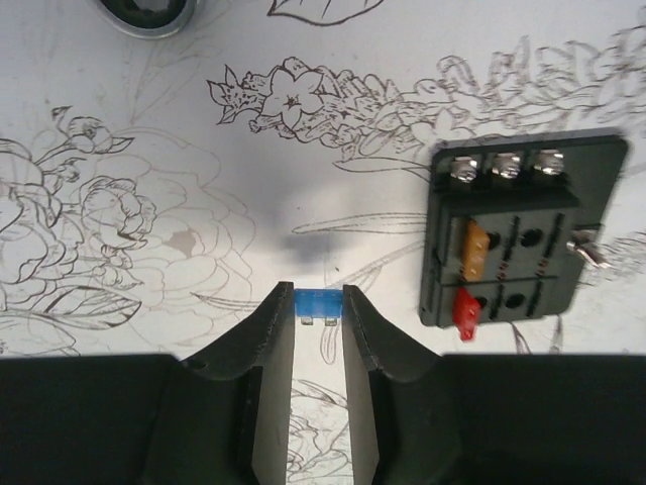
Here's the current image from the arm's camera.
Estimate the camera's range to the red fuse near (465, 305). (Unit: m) About 0.15 meters
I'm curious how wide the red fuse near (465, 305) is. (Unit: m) About 0.01 meters
